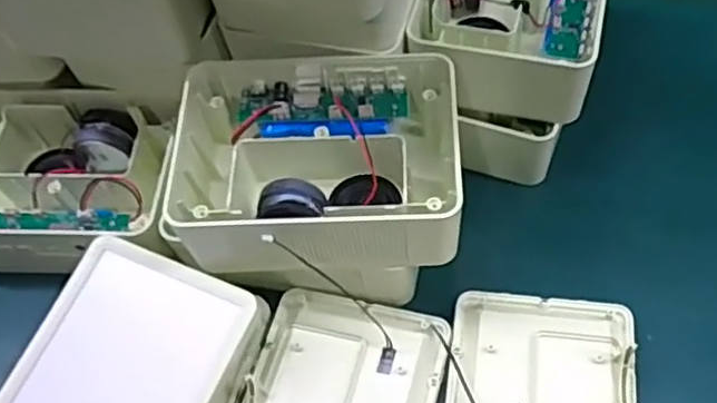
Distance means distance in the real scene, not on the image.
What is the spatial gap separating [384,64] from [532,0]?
0.108 metres

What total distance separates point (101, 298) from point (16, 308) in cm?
10.6

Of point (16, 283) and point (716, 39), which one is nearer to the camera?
point (16, 283)

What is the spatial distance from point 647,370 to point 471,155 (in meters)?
0.171

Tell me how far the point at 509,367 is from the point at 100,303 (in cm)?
21.4

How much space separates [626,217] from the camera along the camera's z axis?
0.417 metres

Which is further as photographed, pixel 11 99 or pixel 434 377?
pixel 11 99

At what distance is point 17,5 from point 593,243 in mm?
342

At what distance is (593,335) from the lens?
1.193ft

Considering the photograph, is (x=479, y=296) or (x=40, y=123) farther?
(x=40, y=123)

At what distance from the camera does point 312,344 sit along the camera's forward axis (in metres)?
0.378

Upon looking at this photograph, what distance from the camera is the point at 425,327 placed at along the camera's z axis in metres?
0.375

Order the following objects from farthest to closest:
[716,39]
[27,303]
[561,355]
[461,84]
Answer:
[716,39] → [27,303] → [461,84] → [561,355]

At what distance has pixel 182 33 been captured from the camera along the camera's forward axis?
0.380m

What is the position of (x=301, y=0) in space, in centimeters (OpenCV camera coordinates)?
(-2.4, -8.9, 32.7)

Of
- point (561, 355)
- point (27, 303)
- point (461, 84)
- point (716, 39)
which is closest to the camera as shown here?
point (561, 355)

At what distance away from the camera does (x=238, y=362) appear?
376mm

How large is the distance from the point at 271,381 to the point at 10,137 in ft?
0.777

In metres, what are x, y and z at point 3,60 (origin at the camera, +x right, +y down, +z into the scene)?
(-0.206, -0.081, 0.441)

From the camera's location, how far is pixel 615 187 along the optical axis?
43.0 cm

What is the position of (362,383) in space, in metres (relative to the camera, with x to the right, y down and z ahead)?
(0.003, 0.097, 0.362)

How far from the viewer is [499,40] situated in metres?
0.401

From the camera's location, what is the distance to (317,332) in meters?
0.381
